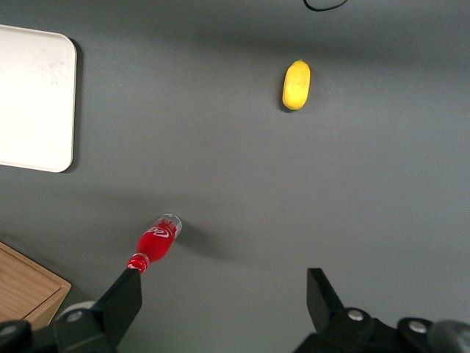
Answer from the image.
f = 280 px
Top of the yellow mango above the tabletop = 0.050 meters
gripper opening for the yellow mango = 0.043 meters
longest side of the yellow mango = 0.089 meters
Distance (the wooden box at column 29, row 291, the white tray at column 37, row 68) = 0.439 meters
